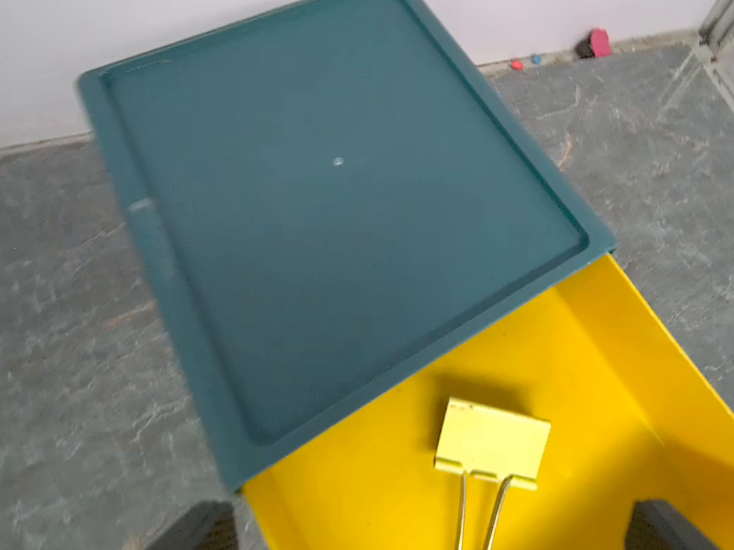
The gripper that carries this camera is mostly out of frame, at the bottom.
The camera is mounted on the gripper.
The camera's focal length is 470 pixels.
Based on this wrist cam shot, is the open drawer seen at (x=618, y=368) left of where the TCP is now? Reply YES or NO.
NO
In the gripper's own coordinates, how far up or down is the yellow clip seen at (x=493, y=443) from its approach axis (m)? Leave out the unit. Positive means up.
-0.093
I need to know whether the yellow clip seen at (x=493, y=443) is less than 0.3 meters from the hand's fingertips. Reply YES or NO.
YES
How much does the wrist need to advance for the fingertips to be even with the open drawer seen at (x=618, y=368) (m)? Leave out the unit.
0.145
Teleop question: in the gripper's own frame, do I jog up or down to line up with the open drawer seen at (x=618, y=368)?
down
